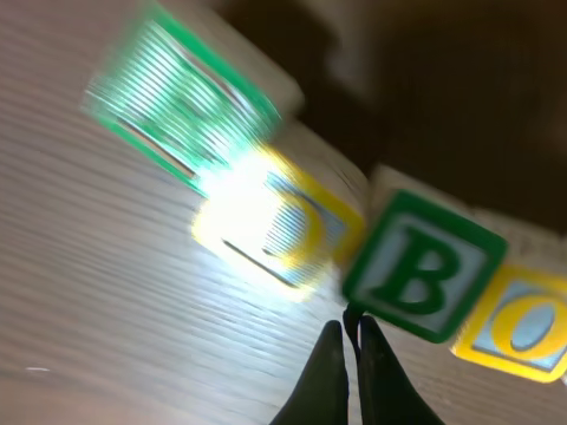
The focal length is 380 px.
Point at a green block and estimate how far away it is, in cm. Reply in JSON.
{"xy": [430, 255], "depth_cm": 8.7}
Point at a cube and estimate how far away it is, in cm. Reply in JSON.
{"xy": [540, 312], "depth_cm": 9.3}
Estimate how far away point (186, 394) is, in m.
0.153
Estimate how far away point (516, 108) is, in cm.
10.1
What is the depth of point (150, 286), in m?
0.133
